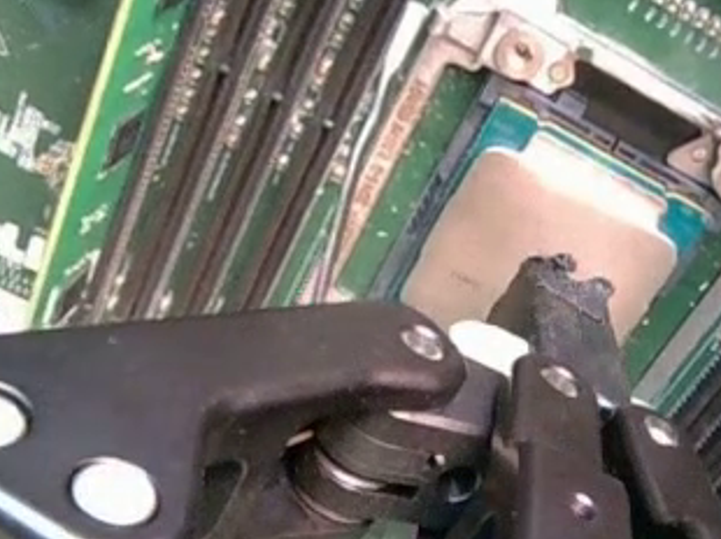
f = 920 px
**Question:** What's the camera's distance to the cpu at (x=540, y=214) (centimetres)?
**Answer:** About 16.9 centimetres.

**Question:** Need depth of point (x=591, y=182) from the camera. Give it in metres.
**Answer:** About 0.166 metres.

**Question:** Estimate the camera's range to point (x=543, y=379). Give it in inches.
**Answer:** About 4.5 inches.

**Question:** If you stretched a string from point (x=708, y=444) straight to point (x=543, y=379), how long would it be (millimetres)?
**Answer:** About 94 millimetres.

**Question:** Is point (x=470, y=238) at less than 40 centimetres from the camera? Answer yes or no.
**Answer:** Yes.

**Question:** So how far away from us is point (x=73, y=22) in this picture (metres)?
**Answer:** About 0.178 metres.

